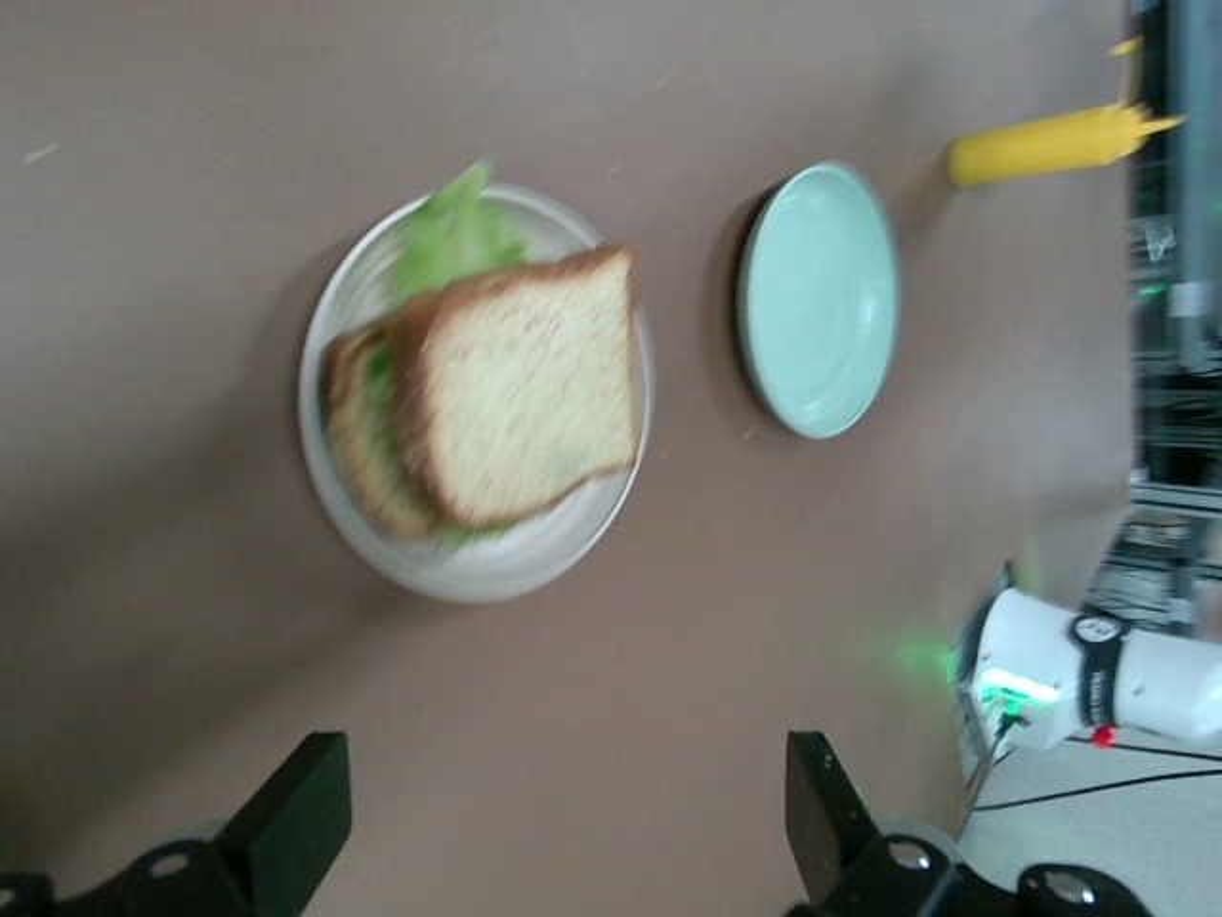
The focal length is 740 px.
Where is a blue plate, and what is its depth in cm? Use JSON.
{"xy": [821, 266], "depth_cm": 57.7}
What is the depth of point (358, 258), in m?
0.324
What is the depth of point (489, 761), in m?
0.413
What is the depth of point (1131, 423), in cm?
130.0
